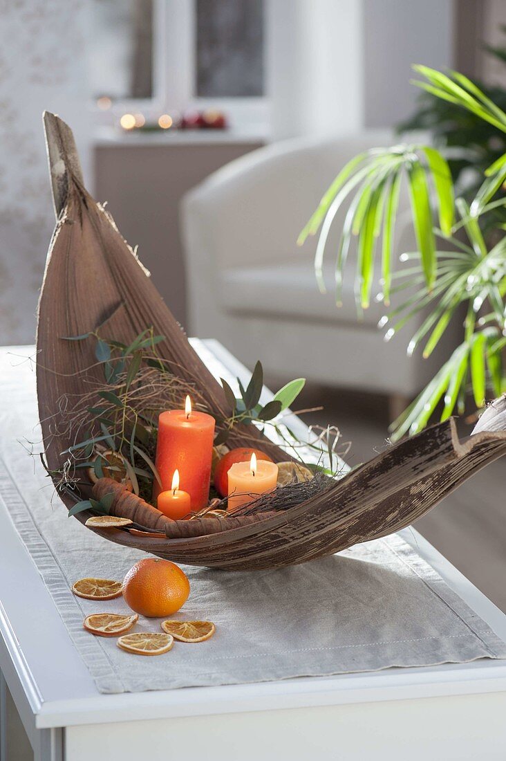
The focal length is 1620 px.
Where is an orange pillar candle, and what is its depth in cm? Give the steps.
Position in the image: (186, 451)
Endpoints: (186, 396), (193, 509)
Span in the image = sqrt((193 - 186)**2 + (509 - 396)**2) = 113 px
Actual span ~ 12.4 cm
Distance from the camera = focal length * actual span / span in the image = 1620 * 12.4 / 113 = 177.8 cm
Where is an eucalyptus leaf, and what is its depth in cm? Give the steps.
Position in the image: (254, 387)
Endpoints: (248, 409), (260, 362)
Span in the image = sqrt((260 - 248)**2 + (409 - 362)**2) = 49 px
Actual span ~ 5.6 cm
Distance from the camera = focal length * actual span / span in the image = 1620 * 5.6 / 49 = 185.1 cm
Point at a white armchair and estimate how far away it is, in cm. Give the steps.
Position in the image: (281, 274)
Endpoints: (222, 169), (393, 397)
Span in the image = sqrt((393 - 222)**2 + (397 - 169)**2) = 285 px
Actual span ~ 79.5 cm
Distance from the camera = focal length * actual span / span in the image = 1620 * 79.5 / 285 = 451.9 cm
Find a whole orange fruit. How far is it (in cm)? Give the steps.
Position in the image: (155, 587)
Endpoints: (123, 585), (189, 590)
Span in the image = sqrt((189 - 123)**2 + (590 - 585)**2) = 66 px
Actual span ~ 6.5 cm
Distance from the camera = focal length * actual span / span in the image = 1620 * 6.5 / 66 = 159.5 cm
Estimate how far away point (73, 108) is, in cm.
503.4
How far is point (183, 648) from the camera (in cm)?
157.4
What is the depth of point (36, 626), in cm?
160.8
